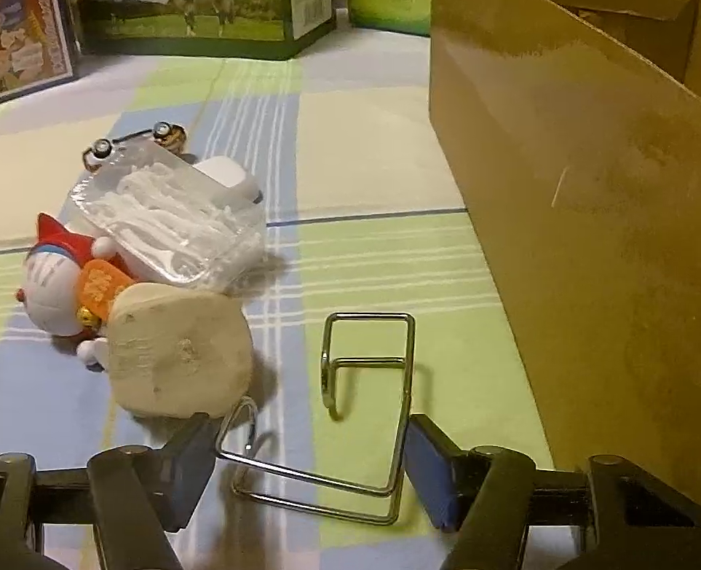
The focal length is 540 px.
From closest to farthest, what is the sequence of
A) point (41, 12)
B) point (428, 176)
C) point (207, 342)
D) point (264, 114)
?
1. point (207, 342)
2. point (428, 176)
3. point (264, 114)
4. point (41, 12)

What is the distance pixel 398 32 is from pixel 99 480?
55.4 centimetres

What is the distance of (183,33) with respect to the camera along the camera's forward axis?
0.482 m

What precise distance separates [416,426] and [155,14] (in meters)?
0.513

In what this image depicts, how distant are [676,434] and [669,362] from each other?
0.050ft

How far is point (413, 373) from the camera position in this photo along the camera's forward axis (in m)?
0.206

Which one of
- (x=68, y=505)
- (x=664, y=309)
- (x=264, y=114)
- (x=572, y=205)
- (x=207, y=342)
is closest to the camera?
(x=68, y=505)

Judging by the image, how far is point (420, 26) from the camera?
0.518 metres

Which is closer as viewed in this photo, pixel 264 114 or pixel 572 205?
pixel 572 205

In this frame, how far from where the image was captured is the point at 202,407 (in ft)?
0.573

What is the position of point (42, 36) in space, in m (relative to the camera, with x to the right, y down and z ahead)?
(-0.295, -0.246, 0.429)

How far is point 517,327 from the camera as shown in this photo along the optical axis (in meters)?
0.211

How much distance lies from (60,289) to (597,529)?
0.653 ft

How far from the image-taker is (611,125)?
11.7 cm

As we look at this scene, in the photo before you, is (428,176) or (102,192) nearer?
(102,192)

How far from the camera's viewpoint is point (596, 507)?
72mm

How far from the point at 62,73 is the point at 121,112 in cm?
14.0

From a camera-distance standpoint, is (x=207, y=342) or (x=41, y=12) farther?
(x=41, y=12)

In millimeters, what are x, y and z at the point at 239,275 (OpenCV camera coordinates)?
(-48, -4, 234)

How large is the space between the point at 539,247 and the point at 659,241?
78 mm

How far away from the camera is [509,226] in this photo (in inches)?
8.36

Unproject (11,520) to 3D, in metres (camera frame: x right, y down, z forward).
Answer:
(-0.047, 0.033, 0.061)

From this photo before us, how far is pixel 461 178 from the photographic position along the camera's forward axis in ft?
0.970
